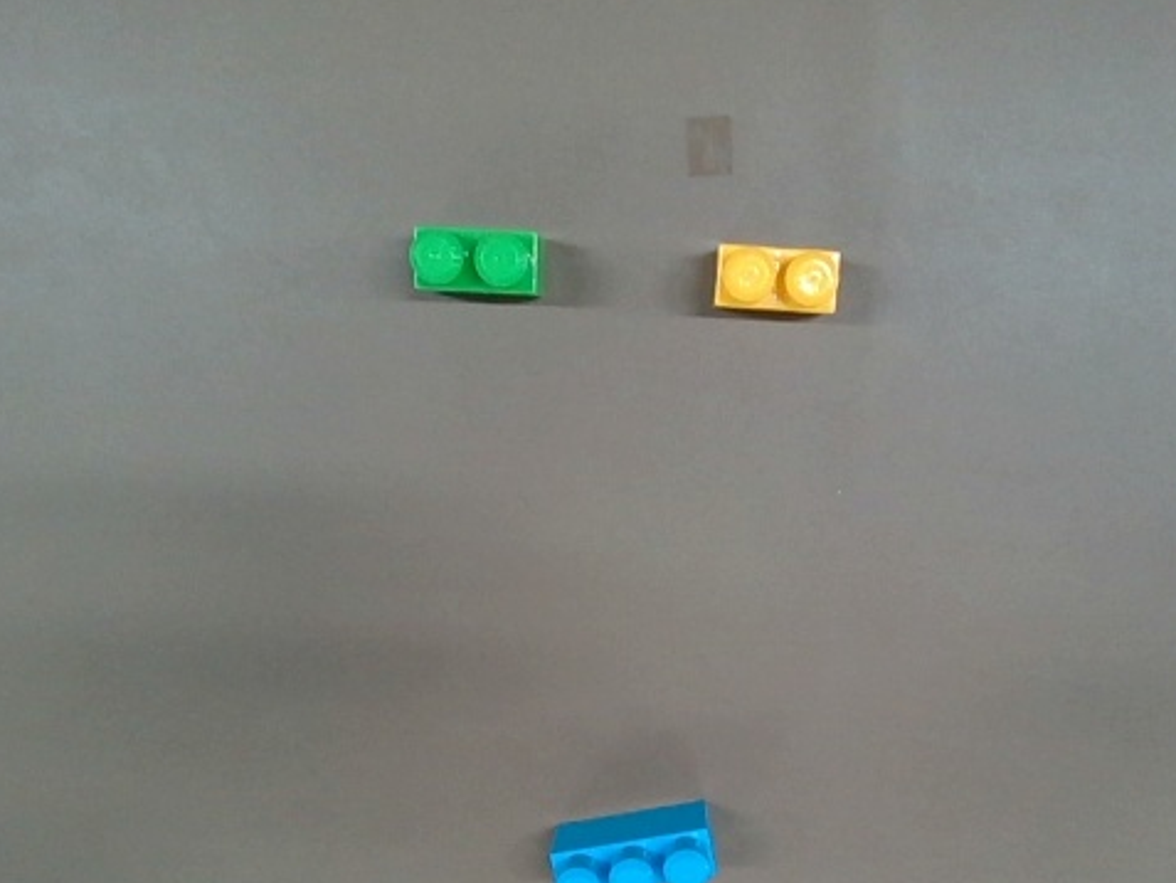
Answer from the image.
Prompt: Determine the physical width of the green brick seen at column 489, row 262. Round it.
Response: Around 0.03 m, I'd say.

